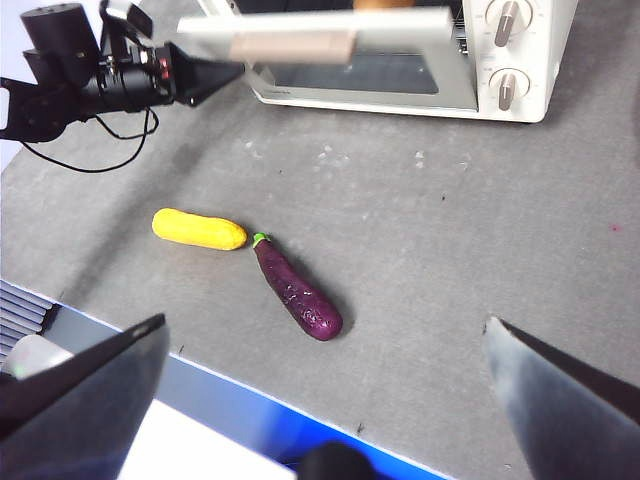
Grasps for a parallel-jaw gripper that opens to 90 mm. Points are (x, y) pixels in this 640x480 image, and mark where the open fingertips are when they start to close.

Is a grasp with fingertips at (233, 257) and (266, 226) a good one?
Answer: No

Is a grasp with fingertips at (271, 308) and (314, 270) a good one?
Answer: Yes

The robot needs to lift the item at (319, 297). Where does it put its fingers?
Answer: [[271, 303], [308, 268]]

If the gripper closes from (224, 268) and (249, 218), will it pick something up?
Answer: No

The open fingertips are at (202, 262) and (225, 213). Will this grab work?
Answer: Yes

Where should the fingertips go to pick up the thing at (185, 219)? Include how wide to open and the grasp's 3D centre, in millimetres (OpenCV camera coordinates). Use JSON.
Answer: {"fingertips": [[185, 262], [212, 209]], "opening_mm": 77, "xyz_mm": [-161, -4, 564]}

